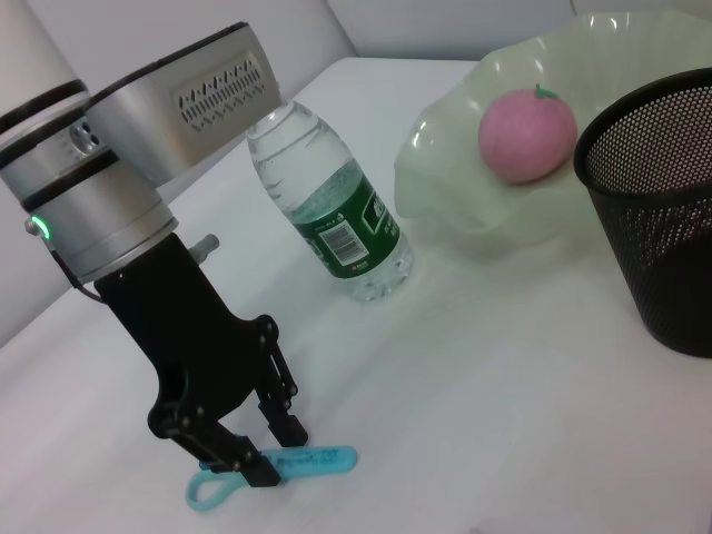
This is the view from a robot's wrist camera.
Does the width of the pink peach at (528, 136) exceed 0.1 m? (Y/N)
N
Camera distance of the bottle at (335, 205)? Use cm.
42.7 cm
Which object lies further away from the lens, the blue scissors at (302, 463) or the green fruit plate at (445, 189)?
the green fruit plate
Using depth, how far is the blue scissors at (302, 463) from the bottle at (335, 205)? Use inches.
6.2 in
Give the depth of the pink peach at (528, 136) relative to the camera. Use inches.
17.5 in
